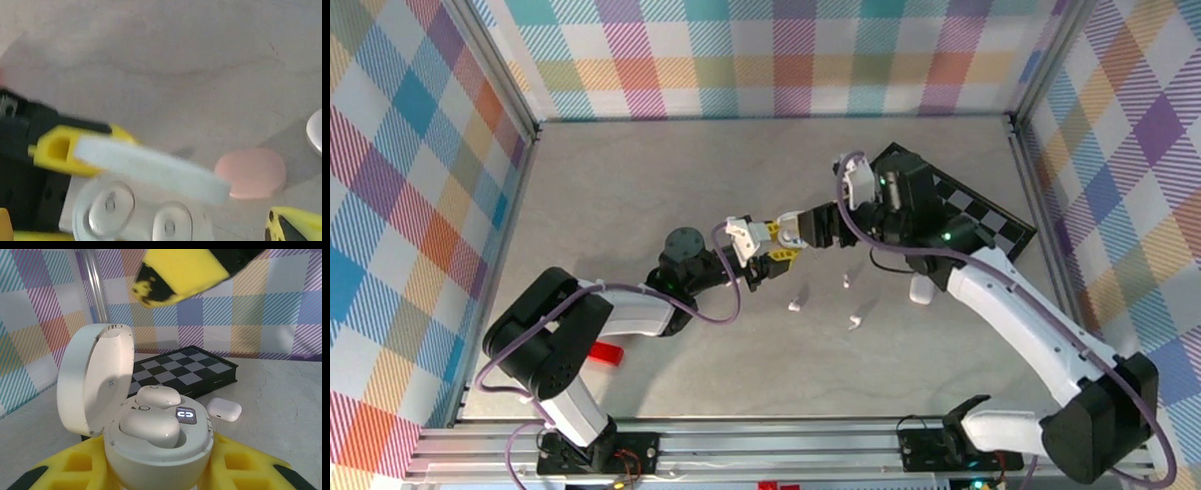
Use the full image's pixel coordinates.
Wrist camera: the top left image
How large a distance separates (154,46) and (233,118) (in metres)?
0.142

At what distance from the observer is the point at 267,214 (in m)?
0.329

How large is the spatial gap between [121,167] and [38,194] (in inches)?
4.08

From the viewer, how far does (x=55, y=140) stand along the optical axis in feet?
0.549

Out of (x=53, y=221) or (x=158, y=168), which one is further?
(x=53, y=221)

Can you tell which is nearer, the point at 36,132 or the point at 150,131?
the point at 36,132

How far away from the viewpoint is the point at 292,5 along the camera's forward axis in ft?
1.321

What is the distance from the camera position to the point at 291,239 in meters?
0.083

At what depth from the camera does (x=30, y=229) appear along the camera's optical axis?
0.659 ft

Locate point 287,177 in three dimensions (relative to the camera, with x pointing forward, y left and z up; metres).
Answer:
(0.335, -0.110, -0.050)

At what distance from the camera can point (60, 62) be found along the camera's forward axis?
1.625 feet

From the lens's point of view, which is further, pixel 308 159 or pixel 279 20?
pixel 279 20

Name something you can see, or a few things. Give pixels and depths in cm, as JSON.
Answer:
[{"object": "pink oval case", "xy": [250, 171], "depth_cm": 32.2}]

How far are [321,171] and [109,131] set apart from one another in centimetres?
23.0

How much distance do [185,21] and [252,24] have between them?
8.1cm

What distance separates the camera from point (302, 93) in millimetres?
360

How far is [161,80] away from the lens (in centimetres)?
42.4

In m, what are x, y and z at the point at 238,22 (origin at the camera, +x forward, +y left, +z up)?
(0.418, -0.088, 0.113)
